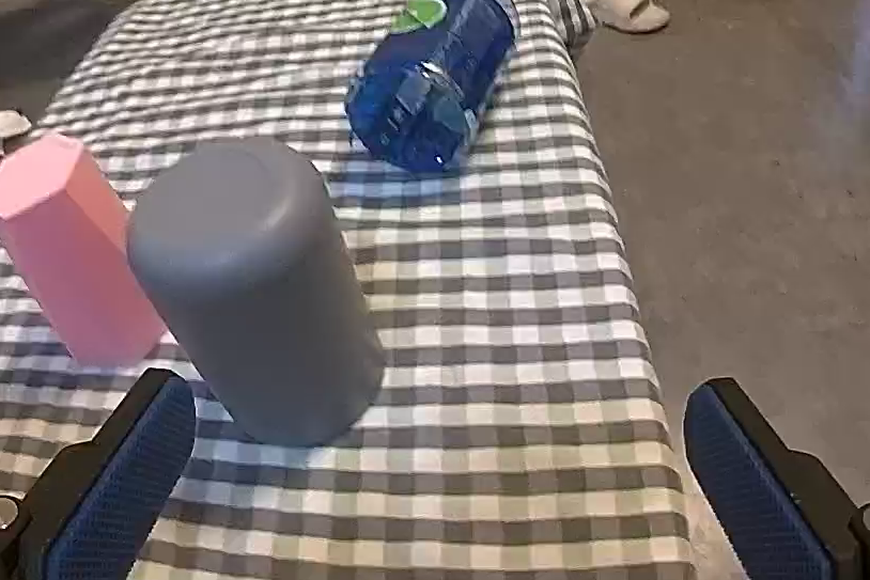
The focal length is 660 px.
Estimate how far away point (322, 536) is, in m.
0.213
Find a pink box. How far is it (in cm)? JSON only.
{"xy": [47, 199], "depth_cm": 22.5}
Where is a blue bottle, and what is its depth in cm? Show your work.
Pixel: (421, 93)
Endpoints: (381, 42), (489, 96)
Size in the image = √((489 − 381)² + (96 − 42)²) = 121 px
Real size ≈ 6.2 cm
Depth = focal length × real size ÷ size in the image = 660 × 6.2 ÷ 121 = 33.8 cm
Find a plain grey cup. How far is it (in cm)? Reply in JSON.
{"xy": [237, 247], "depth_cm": 18.6}
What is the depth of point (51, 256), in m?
0.236
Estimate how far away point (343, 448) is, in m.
0.240
